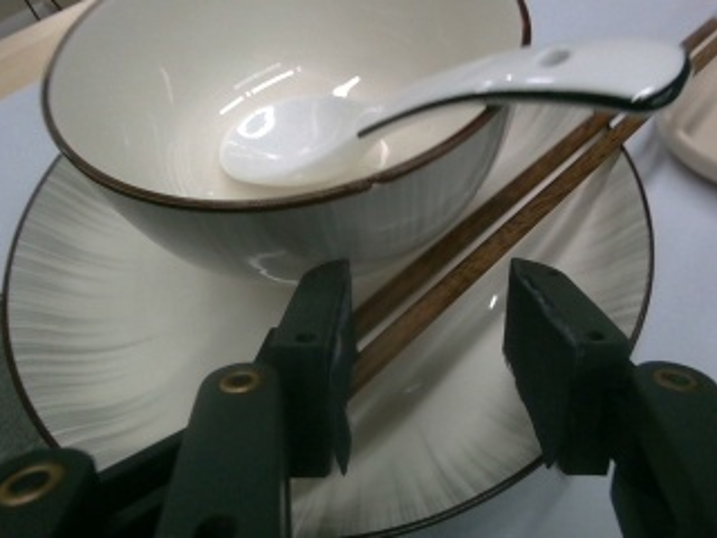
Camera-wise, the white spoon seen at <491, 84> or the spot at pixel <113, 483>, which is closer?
Going with the spot at pixel <113, 483>.
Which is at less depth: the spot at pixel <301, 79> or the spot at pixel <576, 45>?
It's the spot at pixel <576, 45>.
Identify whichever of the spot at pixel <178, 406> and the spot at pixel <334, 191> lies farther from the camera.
I think the spot at pixel <178, 406>.
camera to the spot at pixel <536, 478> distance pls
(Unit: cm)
It's 12.3 centimeters away.
